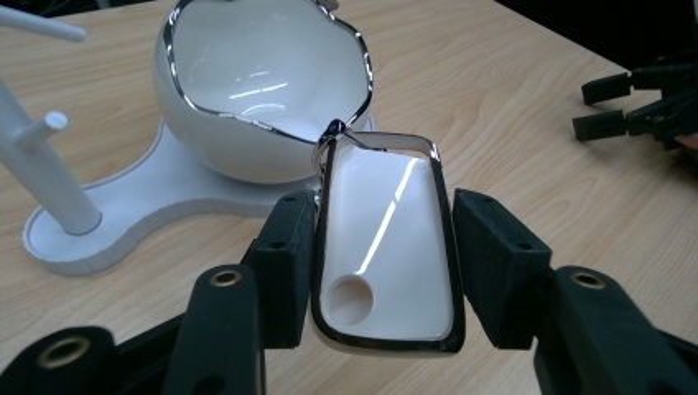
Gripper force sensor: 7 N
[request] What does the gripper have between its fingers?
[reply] A white piece with dark, shiny edging
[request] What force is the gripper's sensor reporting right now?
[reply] 7 N
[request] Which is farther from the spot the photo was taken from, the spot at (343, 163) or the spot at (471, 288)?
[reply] spot at (343, 163)
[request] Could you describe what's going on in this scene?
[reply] A dark two-fingered gripper is reaching over a light wood-grain table, with a glossy white piece trimmed in shiny metallic edging between its fingers. Behind it, a rounded white vessel with a wavy silver rim sits on a pale stand with pegs. Part of another black gripper or robotic hand is visible at the right.
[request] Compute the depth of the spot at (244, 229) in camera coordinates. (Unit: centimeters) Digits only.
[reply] 29.8
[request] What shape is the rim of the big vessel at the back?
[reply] Its rim is wavy and curves up and down.
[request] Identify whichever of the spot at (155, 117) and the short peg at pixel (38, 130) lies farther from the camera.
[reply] spot at (155, 117)
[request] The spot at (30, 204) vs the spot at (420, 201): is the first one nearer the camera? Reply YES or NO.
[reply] NO
